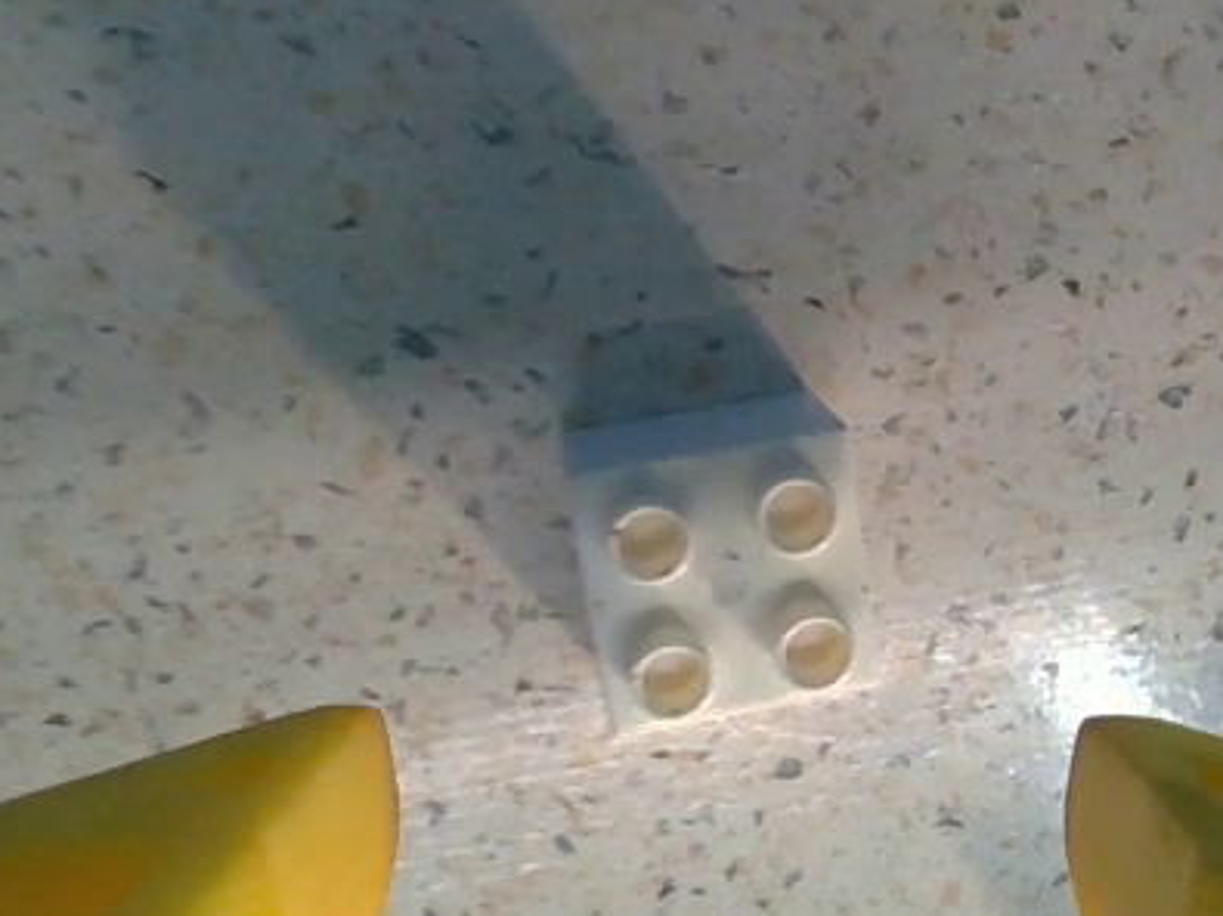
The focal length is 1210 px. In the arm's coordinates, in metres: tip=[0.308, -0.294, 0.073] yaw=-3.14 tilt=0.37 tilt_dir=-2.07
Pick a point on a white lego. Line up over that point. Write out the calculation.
White lego: at (716, 515)
Where the gripper would land: (664, 601)
Offset right in the picture ≈ 0.006 m
Offset up in the picture ≈ 0.009 m
Picture right, in the arm's axes = (cos(yaw), sin(yaw)) = (cos(-3.14), sin(-3.14)) = (-1.000, -0.002)
Picture up, in the arm's axes = (-sin(yaw), cos(yaw)) = (0.002, -1.000)
Move = offset right × picture right + offset up × picture up = 0.006 × (-1.000, -0.002) + 0.009 × (0.002, -1.000) = (-0.006, -0.009) m
Goal = tip + move = (0.308, -0.294) + (-0.006, -0.009) = (0.302, -0.303) m
Length of the move = √((-0.006)² + (-0.009)²) = 0.011 m
Lined up before moving (within 0.02 m)? 0.011 < 0.02, so yes
